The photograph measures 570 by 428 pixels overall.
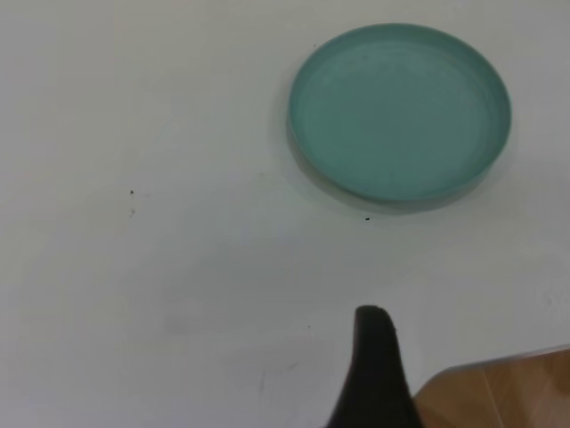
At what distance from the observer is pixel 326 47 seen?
1.773 feet

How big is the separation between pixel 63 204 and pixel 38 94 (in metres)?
0.14

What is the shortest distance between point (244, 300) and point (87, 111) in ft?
0.83

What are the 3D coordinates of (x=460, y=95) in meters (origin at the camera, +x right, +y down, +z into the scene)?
(0.159, -0.118, 0.518)

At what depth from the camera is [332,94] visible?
0.53 meters

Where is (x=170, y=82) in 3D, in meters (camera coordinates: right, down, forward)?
(-0.121, -0.138, 0.550)

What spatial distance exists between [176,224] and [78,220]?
0.09 meters

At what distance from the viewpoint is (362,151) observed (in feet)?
1.63

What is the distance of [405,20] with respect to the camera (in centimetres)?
57.1

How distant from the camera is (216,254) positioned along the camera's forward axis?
464 millimetres

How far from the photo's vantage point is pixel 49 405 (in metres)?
0.42

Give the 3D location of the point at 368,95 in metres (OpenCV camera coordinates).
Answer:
(0.074, -0.120, 0.524)

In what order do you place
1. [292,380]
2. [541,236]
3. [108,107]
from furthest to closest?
[108,107]
[541,236]
[292,380]

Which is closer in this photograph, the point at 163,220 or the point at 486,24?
the point at 163,220

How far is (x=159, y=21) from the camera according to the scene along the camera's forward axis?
587 millimetres

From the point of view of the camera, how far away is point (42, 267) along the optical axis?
0.47 metres

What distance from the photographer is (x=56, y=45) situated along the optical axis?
58.0 cm

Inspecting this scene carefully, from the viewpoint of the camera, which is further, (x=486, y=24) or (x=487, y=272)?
(x=486, y=24)

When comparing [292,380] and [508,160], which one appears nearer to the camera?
[292,380]

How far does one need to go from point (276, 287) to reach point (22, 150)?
281 mm

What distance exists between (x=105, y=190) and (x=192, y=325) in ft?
0.51

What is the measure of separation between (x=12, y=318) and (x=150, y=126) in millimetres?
209

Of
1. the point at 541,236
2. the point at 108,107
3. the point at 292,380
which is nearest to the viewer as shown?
the point at 292,380
